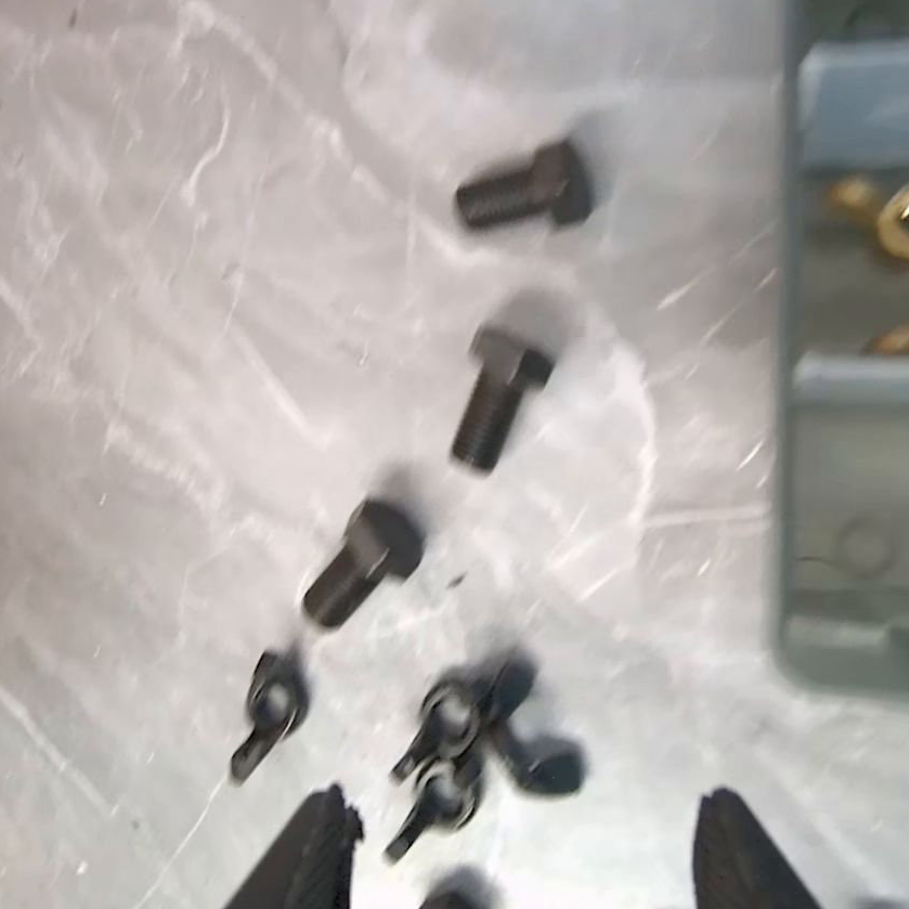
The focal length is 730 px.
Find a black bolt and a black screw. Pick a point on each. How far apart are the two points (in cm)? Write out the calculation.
Black bolt: pixel (547, 185), depth: about 21.4 cm
Black screw: pixel (381, 543), depth: about 21.7 cm
Gap in the image plane: about 11.0 cm
Depth gap = 21.7 - 21.4 = 0.3 cm
Distance = sqrt(gap in the image plane^2 + depth gap^2) = sqrt(11.0^2 + 0.3^2) = 11.0 cm
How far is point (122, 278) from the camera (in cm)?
27.9
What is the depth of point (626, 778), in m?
0.216
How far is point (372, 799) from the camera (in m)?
0.236
